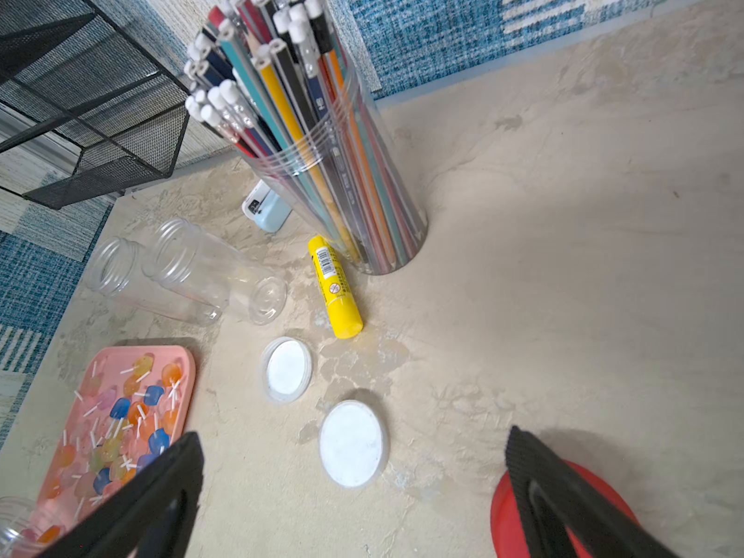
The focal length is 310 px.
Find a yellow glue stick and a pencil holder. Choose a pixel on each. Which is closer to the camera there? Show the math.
Yellow glue stick: pixel (342, 308), depth ≈ 26.7 cm
Pencil holder: pixel (332, 175), depth ≈ 18.9 cm
Compare the depths: 18.9 < 26.7
Closer to the camera: pencil holder
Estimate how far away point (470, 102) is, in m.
0.313
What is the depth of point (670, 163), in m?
0.214
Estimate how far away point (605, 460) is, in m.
0.175
